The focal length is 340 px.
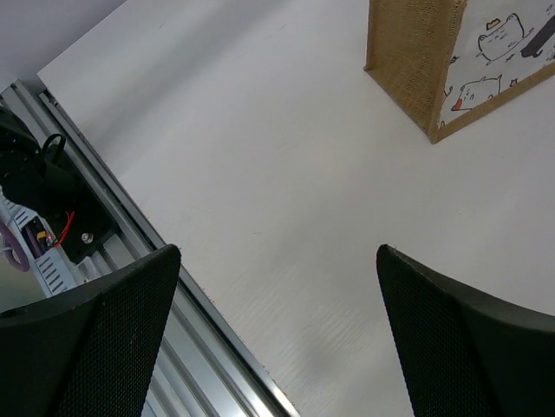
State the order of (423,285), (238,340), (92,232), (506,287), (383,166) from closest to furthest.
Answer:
(423,285) → (506,287) → (238,340) → (383,166) → (92,232)

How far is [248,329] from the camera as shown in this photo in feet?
1.106

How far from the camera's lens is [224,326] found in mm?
348

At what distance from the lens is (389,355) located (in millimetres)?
300

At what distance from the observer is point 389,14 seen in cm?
33.1

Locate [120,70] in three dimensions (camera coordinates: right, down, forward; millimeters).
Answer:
(-261, -228, 546)

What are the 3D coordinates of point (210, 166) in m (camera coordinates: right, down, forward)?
(-0.090, -0.056, 0.428)

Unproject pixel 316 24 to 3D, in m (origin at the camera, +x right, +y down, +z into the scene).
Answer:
(0.051, -0.265, 0.480)

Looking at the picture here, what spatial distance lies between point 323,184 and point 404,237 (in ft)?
0.338

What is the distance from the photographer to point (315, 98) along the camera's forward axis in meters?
0.429

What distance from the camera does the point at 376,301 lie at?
0.320 m

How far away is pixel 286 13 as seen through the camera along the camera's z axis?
504mm

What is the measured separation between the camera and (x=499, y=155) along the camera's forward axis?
13.59 inches

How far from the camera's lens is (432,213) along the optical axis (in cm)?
33.9

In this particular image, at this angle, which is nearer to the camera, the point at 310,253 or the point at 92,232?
the point at 310,253

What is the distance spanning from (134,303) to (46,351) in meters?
0.038

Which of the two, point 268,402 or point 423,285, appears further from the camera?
point 268,402

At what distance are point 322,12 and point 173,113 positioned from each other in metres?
0.258

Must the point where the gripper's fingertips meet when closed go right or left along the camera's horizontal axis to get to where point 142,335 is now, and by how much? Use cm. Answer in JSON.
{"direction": "left", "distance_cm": 4.4}

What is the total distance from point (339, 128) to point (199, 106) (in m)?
0.203

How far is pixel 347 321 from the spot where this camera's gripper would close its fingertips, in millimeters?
201

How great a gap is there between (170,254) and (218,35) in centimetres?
48.5

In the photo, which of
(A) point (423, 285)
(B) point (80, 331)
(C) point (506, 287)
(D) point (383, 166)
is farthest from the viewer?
(D) point (383, 166)

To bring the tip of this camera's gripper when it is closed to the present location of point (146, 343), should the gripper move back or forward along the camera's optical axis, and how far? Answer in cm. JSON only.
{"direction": "back", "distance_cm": 3.6}

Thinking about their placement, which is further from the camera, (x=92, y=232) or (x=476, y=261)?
(x=92, y=232)

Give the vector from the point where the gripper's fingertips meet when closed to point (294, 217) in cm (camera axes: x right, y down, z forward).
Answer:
(1.5, -1.0, 22.4)

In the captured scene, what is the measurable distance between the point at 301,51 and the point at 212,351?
395mm
